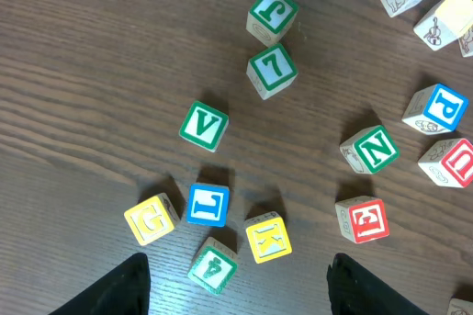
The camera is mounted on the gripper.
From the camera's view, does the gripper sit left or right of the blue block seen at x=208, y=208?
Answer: right
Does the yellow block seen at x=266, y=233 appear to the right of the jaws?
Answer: yes
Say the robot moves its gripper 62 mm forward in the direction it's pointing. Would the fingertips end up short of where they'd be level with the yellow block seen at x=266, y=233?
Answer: yes
